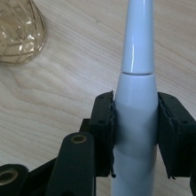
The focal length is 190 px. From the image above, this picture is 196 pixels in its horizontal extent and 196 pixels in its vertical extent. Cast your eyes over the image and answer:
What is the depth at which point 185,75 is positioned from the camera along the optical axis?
6.90 inches

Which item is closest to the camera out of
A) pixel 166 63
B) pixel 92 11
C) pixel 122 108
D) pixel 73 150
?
pixel 73 150

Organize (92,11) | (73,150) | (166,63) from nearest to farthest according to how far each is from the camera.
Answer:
(73,150), (166,63), (92,11)

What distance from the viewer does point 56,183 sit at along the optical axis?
0.173 ft

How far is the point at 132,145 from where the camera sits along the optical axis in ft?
0.30

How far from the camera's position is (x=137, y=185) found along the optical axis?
9.6 centimetres

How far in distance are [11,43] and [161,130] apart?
150mm

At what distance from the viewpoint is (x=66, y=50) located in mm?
200

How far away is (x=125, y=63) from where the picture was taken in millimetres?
88

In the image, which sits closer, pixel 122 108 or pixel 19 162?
pixel 122 108

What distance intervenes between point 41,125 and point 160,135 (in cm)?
13.1

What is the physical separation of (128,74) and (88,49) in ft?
0.39

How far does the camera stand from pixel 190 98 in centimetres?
17.1

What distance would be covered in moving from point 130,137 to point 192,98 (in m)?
0.11

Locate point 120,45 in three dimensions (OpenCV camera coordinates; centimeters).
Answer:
(2.3, -5.2, 19.1)

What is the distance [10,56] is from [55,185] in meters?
0.16

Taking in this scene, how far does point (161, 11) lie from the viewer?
0.19m

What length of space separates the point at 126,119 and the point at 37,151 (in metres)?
0.13

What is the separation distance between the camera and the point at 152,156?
0.10 m

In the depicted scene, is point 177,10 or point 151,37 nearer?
point 151,37

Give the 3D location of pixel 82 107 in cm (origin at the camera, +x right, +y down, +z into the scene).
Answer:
(-1.5, 0.8, 18.8)

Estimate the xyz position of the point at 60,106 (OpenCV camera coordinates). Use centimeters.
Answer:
(-3.5, 0.8, 19.1)

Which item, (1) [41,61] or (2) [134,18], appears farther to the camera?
(1) [41,61]
